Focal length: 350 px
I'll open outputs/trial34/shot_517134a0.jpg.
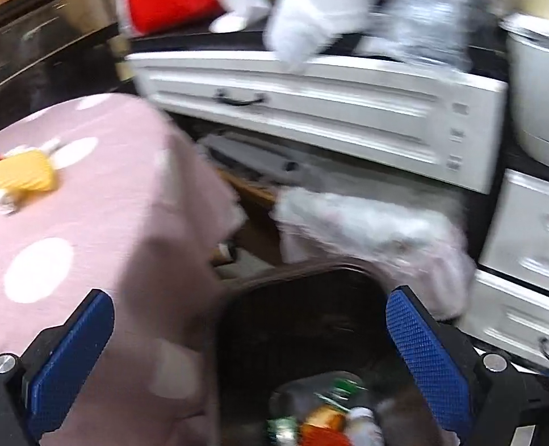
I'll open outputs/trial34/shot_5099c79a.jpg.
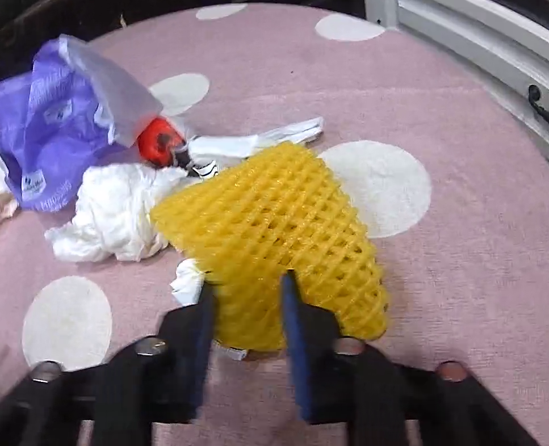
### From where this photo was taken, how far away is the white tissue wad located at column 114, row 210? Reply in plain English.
The camera is 16.4 cm from the white tissue wad located at column 114, row 210.

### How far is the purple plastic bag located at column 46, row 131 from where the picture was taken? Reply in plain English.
About 18.1 cm.

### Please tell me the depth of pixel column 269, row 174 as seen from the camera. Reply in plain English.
About 14.8 cm from the camera.

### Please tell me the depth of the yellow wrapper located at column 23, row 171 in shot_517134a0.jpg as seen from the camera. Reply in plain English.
It's about 29.8 cm away.

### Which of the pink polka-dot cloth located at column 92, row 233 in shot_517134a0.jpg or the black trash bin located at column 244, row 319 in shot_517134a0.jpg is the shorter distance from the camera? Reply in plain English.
The pink polka-dot cloth is nearer.

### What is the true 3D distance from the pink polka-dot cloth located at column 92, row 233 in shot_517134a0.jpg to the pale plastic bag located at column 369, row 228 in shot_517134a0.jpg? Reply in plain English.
Around 39.5 cm.

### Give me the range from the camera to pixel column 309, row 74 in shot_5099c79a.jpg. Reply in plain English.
Estimated at 25.5 cm.

